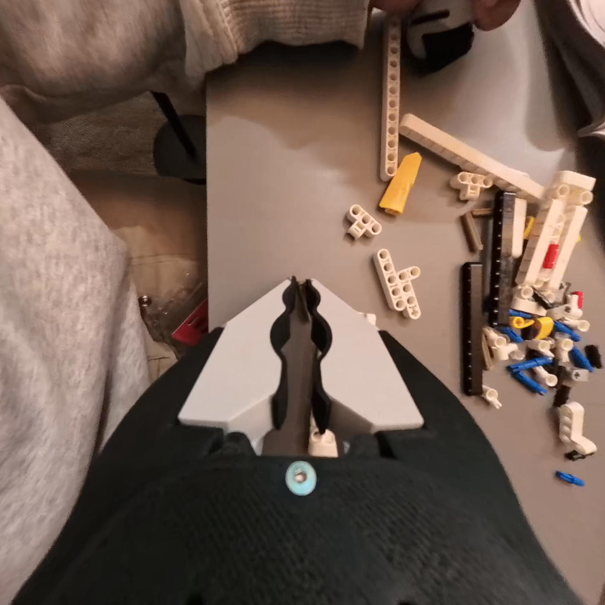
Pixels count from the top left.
Q: Depth of the spot at pixel (x=600, y=18) from the viewer?
A: 15.7 centimeters
Q: How far does the spot at pixel (x=6, y=584) lie from the point of view of this shot?
A: 12.6 centimeters
Q: Looking at this photo, what's the depth of the spot at pixel (x=202, y=265)?
A: 23.6 centimeters
Q: How far into the scene is the spot at pixel (x=602, y=152), counting from the camera?
A: 17.7 centimeters
Q: Need depth of the spot at pixel (x=374, y=410) from the camera.
A: 6.7 centimeters
